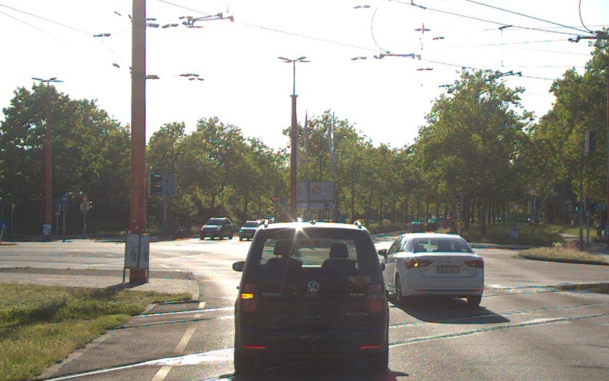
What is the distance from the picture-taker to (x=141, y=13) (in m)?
25.0

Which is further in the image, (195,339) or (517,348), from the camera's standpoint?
(195,339)

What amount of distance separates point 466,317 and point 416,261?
5.24 feet

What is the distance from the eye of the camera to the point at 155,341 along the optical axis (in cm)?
1278

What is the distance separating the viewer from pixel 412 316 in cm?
1689

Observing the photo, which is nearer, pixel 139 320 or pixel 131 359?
pixel 131 359

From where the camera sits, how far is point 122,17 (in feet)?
77.8

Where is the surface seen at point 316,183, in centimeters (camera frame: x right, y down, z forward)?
(98, -52, 7285)

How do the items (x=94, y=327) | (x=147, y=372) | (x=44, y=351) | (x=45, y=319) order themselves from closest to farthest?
1. (x=147, y=372)
2. (x=44, y=351)
3. (x=94, y=327)
4. (x=45, y=319)

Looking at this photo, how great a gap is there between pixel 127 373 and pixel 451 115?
2671 inches

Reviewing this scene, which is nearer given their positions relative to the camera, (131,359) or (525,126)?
(131,359)

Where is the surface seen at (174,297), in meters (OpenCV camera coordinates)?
(-2.90, 2.29, 20.21)

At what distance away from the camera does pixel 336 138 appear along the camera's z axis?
74688mm

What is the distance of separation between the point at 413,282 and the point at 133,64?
11.2 meters

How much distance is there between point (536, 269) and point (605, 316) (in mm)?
14204

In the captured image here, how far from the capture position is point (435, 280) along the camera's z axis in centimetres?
1747

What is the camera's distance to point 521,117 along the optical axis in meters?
77.4

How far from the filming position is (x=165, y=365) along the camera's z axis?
10.7 m

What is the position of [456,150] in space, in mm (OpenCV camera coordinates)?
(13301, -3357, 77540)

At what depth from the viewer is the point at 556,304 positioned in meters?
19.4

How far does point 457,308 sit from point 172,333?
6676 millimetres

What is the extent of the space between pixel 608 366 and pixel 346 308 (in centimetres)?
364

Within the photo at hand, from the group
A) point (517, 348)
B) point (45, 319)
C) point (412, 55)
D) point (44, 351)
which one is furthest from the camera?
point (412, 55)
